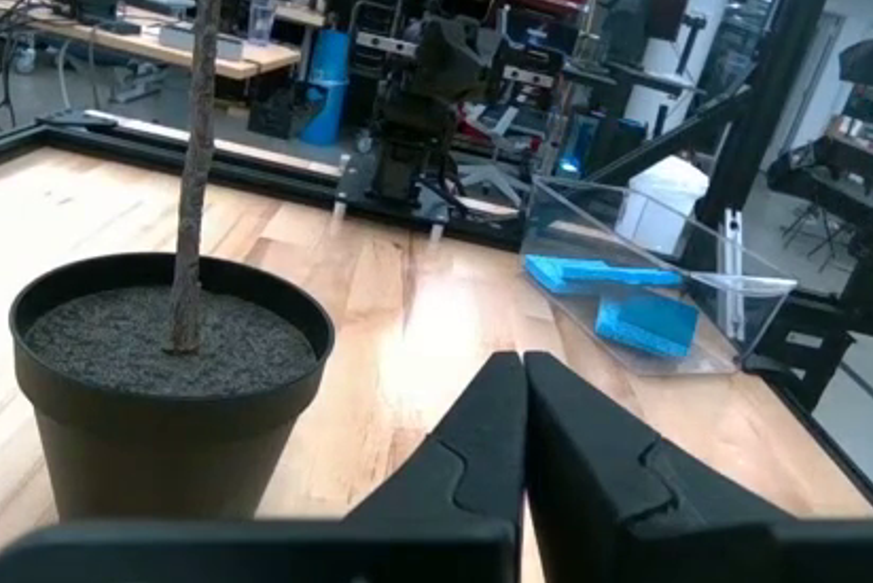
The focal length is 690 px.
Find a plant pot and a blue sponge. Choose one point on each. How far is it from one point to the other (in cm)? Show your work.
Plant pot: pixel (149, 454), depth: about 23.5 cm
Blue sponge: pixel (649, 323), depth: about 60.4 cm
Offset in the image plane: about 27.2 cm
Depth offset = 60.4 - 23.5 = 36.9 cm
Straight-line distance = sqrt(offset in the image plane^2 + depth offset^2) = sqrt(27.2^2 + 36.9^2) = 45.8 cm
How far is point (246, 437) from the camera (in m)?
0.25
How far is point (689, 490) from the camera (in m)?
0.06
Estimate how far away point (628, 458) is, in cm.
7.0
